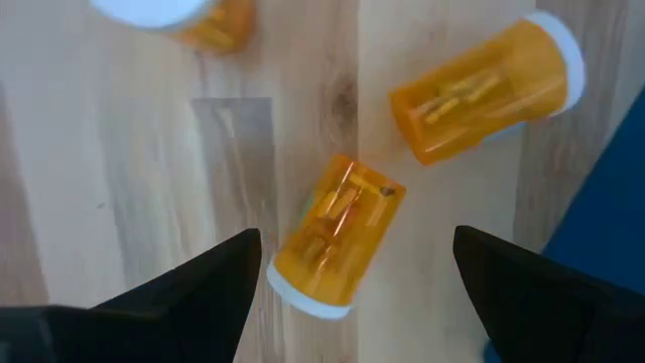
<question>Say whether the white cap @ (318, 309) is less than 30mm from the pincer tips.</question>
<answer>Nope</answer>
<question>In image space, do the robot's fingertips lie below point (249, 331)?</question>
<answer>Nope</answer>
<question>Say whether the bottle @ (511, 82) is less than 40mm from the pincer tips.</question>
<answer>Nope</answer>
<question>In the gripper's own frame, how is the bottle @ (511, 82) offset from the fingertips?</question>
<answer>65mm right, 50mm up, 41mm forward</answer>
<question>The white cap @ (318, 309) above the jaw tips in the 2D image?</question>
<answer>Nope</answer>
